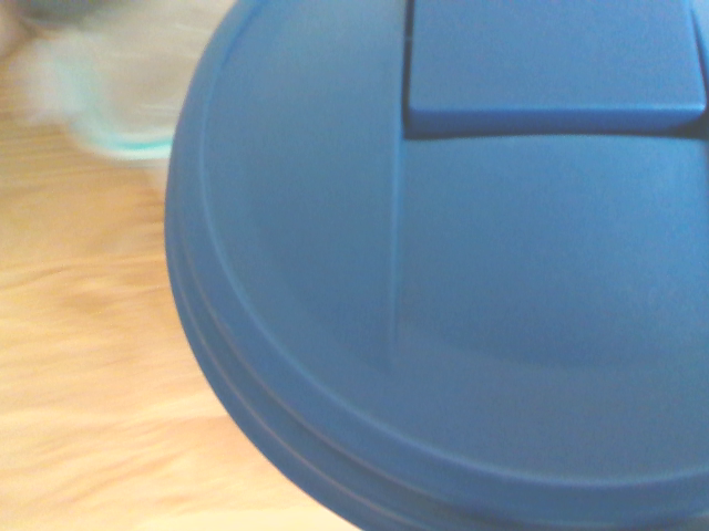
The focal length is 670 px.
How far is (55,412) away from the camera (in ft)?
1.228

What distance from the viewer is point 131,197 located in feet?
1.342

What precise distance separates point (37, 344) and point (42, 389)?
26mm

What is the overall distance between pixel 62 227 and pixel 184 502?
0.177 metres

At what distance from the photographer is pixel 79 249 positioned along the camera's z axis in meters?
0.401

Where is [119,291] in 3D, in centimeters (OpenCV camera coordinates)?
(-13.7, 1.4, 39.3)

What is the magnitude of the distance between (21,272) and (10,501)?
0.420 ft

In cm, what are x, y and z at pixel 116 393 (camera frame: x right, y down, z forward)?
(-13.2, 7.0, 37.7)

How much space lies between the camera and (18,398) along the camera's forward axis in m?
0.377

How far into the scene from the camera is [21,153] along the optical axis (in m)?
0.419

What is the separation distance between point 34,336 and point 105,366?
0.045m

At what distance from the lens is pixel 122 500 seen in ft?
1.182

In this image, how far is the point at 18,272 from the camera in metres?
0.398

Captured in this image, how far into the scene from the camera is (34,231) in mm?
405

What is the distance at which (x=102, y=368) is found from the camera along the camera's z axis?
15.00 inches

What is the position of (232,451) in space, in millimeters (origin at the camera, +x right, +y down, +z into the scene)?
(-67, 101, 369)

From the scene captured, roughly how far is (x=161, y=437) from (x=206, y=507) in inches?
1.78

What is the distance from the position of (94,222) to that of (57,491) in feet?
0.502
